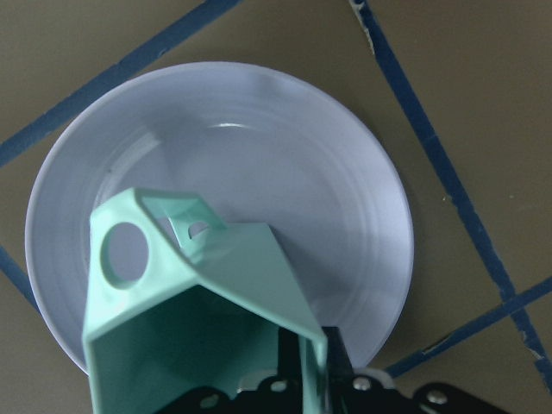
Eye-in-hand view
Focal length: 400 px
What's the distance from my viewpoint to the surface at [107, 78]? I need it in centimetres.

20.8

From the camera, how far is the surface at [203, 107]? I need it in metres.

0.203

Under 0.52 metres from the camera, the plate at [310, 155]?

Yes

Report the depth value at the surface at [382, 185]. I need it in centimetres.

20.9

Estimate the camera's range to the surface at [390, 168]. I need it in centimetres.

20.3

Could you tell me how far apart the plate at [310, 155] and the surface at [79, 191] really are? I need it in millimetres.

123

